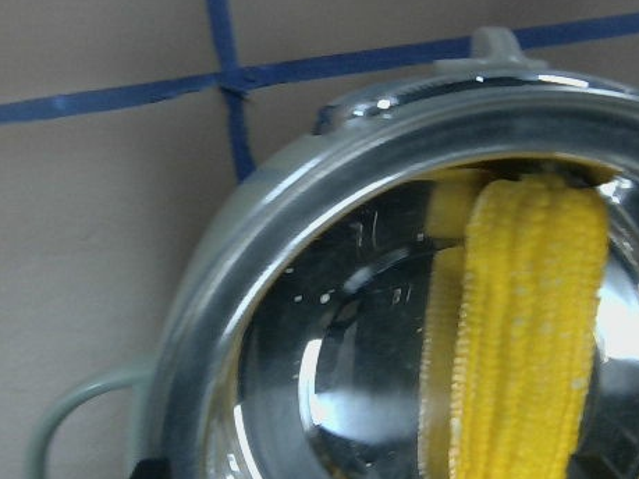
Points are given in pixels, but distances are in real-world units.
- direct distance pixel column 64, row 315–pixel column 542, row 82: 237 mm
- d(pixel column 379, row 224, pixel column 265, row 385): 80 mm
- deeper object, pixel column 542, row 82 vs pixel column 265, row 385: Pixel column 265, row 385
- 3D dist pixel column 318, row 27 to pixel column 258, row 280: 162 mm
